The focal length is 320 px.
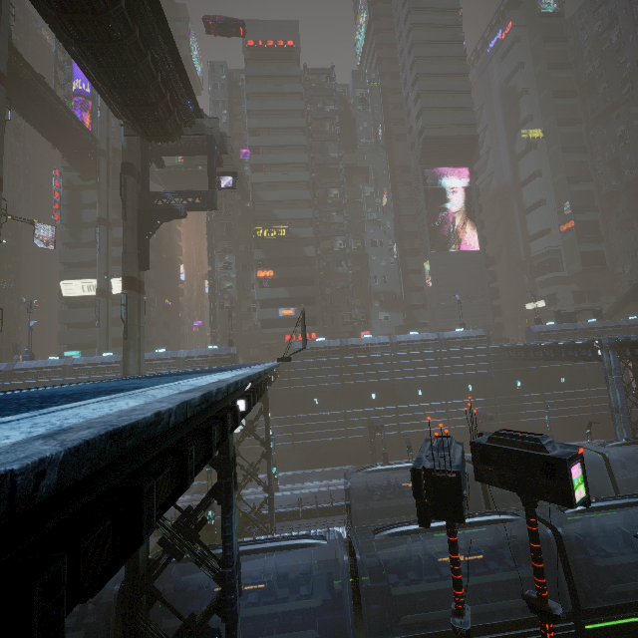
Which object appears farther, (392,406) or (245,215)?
(245,215)

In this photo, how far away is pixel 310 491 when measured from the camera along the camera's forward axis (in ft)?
96.2

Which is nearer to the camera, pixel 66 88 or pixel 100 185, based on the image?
pixel 100 185

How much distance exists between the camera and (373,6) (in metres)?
59.1

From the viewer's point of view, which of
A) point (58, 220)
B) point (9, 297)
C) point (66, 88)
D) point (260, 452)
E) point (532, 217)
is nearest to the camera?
point (260, 452)

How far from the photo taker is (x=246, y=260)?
5003 centimetres

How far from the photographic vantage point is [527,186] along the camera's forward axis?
6631 cm

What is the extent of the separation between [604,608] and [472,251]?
155ft

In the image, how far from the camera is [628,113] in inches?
2457

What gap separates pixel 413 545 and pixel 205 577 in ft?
37.6

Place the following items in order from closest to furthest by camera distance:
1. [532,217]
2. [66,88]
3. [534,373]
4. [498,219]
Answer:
[534,373] < [66,88] < [532,217] < [498,219]

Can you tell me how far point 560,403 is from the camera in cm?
3809

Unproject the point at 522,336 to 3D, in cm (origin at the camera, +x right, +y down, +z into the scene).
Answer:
(4513, 386, 7062)

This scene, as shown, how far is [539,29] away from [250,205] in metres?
69.9

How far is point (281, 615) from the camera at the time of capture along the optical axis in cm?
1320

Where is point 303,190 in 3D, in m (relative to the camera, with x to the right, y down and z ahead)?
(-2.37, -19.66, 48.97)

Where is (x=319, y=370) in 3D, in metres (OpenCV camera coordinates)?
(0.06, 5.85, 36.34)

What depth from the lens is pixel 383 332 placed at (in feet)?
165

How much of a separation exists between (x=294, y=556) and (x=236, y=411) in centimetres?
1742

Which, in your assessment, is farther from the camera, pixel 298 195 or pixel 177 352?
pixel 298 195

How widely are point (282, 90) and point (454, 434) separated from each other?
183 ft

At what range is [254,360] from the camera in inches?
1914

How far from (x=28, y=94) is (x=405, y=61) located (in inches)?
2152
